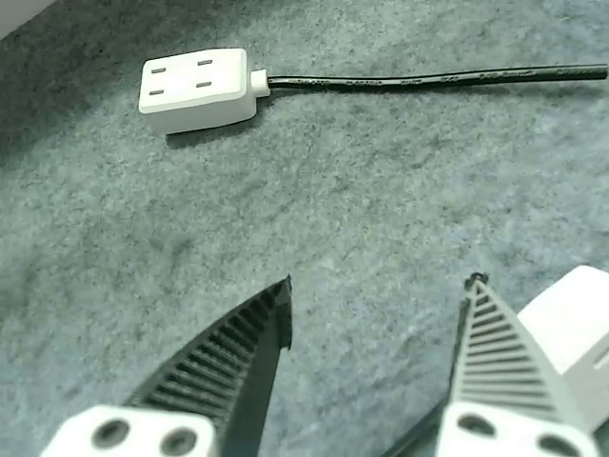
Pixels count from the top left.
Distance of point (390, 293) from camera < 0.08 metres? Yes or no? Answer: no
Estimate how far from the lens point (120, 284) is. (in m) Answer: 0.184
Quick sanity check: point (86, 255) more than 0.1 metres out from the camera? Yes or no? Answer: yes
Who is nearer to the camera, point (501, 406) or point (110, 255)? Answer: point (501, 406)
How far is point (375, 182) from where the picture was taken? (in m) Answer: 0.166
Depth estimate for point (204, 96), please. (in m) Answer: 0.181
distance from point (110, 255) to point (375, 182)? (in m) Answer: 0.120
